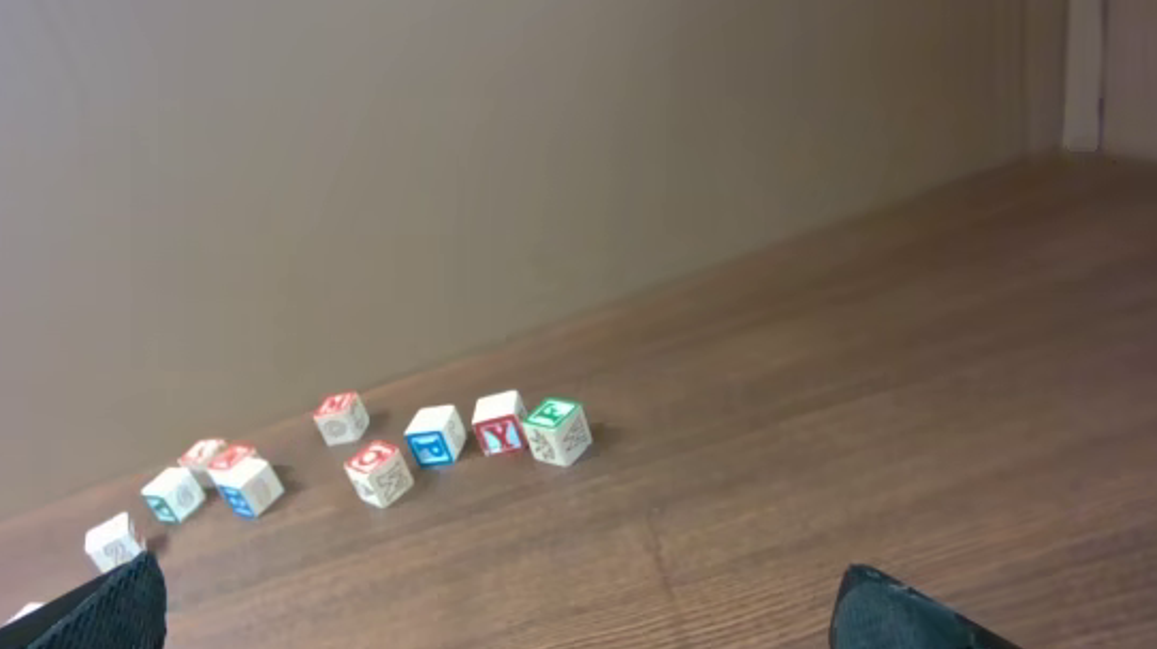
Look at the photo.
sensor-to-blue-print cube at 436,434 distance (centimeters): 47.4
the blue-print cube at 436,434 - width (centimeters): 4.0
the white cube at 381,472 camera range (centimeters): 45.8
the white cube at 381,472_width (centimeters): 3.8
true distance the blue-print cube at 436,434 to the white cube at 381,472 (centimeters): 4.5
